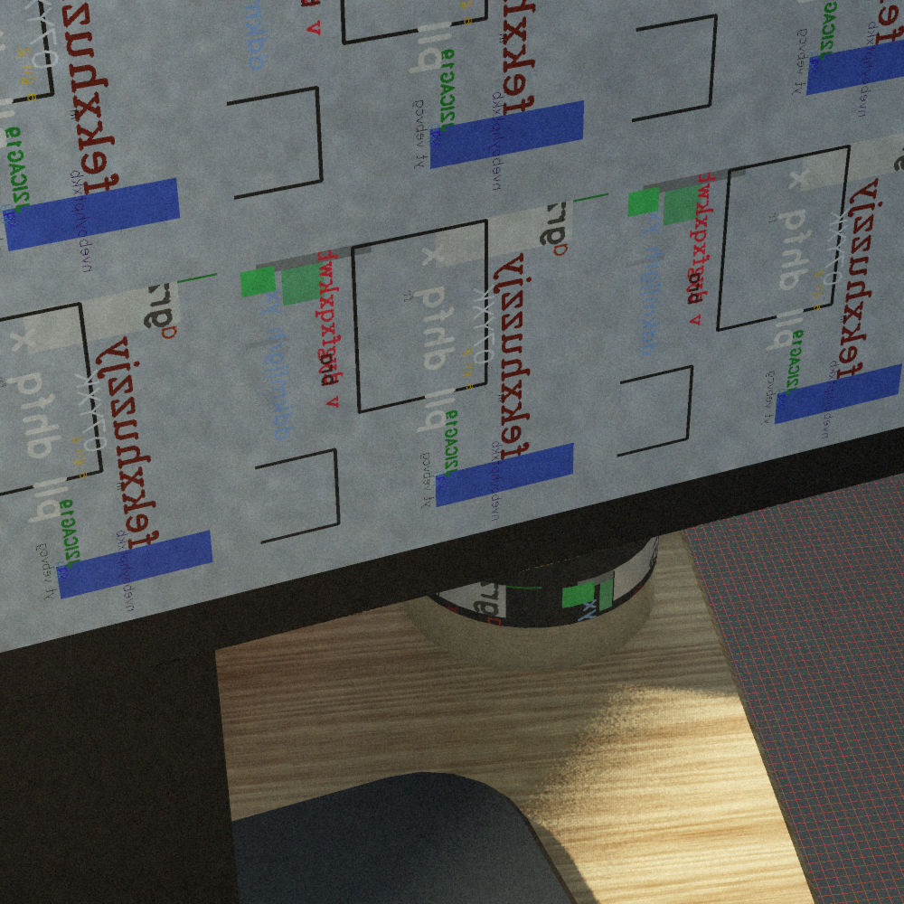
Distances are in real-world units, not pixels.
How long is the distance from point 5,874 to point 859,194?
187mm

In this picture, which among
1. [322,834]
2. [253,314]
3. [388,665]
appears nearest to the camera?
[253,314]

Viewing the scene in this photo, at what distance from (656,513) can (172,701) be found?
8.9cm

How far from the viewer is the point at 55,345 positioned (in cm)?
30.8

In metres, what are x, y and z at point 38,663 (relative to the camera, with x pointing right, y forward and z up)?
(-0.065, 0.339, -0.034)

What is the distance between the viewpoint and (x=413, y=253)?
0.322 meters

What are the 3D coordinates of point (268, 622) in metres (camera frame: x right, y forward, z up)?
(-0.030, 0.352, -0.028)

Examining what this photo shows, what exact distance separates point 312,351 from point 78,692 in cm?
7.7

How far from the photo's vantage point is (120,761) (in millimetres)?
370

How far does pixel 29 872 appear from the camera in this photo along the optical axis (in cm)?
37.7

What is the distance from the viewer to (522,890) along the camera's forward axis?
0.481m

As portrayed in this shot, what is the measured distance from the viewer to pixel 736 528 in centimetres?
192.8

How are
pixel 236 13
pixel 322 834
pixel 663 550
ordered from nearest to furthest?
pixel 236 13, pixel 322 834, pixel 663 550

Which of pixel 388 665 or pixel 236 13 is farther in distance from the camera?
pixel 388 665

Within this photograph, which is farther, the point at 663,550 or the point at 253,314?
the point at 663,550

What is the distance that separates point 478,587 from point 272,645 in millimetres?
61

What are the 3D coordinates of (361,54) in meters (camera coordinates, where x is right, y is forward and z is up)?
(-0.013, 0.300, 0.056)

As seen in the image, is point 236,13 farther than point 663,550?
No

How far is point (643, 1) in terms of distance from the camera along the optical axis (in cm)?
31.3

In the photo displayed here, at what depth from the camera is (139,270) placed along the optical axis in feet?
1.004

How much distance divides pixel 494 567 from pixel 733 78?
0.304 feet

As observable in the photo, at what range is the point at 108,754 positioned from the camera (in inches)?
14.50

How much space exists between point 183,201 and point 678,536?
1.050ft
